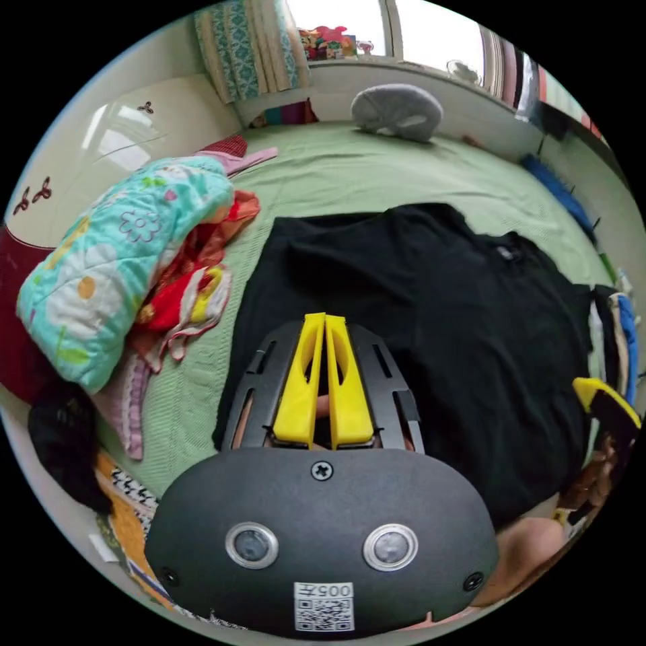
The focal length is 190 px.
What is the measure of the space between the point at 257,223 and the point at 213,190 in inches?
5.34

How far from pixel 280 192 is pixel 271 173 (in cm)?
16.6

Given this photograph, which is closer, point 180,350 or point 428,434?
point 428,434

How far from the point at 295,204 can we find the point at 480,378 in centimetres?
51.7

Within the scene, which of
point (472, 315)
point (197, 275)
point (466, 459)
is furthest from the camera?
point (197, 275)

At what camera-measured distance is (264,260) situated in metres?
0.26

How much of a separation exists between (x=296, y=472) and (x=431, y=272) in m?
0.27

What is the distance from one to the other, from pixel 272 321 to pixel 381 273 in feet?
0.49

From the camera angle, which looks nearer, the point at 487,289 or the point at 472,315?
the point at 472,315

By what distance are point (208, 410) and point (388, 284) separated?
32.6cm

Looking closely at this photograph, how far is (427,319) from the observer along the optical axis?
0.20 meters

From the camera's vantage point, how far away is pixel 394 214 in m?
0.27

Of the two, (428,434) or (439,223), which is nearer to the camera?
(428,434)

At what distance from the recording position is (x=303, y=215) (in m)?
0.39

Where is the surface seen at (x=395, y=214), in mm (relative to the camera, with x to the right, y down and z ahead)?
(116, -186, 266)

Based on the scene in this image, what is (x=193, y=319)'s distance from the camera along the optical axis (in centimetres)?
28.9

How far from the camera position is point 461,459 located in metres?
0.15

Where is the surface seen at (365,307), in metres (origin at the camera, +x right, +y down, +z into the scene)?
(0.048, -0.023, 0.217)

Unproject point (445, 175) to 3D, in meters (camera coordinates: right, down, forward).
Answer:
(0.427, -0.532, 0.451)

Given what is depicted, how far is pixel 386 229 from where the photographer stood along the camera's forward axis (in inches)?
10.45

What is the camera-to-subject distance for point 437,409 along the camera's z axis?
168mm

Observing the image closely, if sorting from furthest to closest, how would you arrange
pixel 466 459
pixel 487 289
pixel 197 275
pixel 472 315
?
pixel 197 275 → pixel 487 289 → pixel 472 315 → pixel 466 459

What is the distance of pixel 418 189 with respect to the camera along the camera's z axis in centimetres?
39.8
